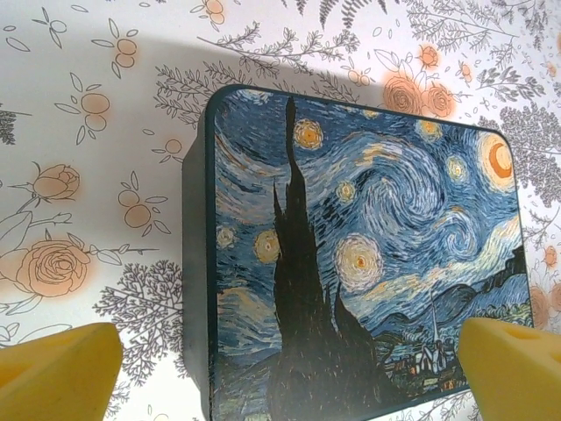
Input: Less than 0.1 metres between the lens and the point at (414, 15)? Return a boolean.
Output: False
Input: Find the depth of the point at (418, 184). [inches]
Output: 6.2 inches
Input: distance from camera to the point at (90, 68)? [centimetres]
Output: 17.4 centimetres
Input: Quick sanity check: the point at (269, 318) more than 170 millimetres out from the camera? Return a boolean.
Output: False
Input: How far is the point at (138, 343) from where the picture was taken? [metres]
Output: 0.167 metres
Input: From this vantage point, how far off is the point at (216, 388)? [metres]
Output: 0.109 metres
